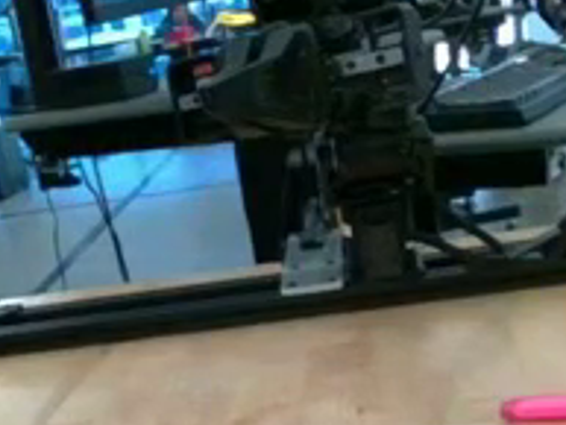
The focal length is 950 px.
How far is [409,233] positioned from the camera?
0.769 metres

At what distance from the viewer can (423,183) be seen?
0.770 metres

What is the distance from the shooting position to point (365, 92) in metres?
0.600

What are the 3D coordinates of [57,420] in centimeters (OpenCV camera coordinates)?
(-15.2, 14.0, 62.4)

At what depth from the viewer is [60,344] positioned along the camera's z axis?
2.534 feet

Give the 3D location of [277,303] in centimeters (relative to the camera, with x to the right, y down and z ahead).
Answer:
(-0.5, 7.4, 75.6)

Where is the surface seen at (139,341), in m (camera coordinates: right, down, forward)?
(-0.116, 0.105, 0.759)

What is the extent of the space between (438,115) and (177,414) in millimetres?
634

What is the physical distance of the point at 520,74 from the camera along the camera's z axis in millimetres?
1339

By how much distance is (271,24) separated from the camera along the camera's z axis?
2.028ft

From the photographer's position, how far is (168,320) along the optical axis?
76.6cm

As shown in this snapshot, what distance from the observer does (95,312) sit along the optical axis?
2.677ft

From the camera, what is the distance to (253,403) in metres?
0.602
